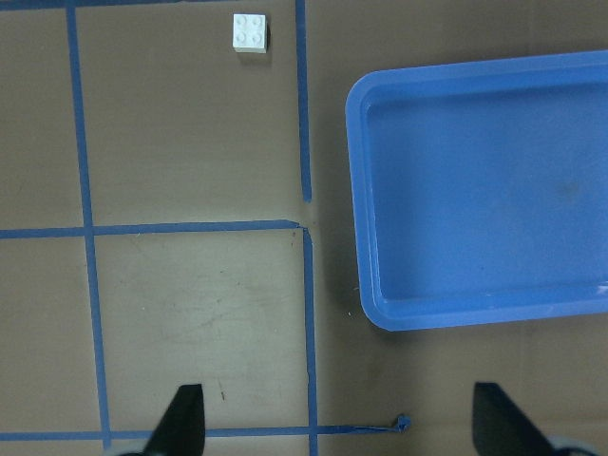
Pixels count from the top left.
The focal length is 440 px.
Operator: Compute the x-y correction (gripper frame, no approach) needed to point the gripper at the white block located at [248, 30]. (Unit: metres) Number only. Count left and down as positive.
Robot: +0.074, -0.225
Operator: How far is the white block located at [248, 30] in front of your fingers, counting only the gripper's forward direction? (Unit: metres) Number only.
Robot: 0.313
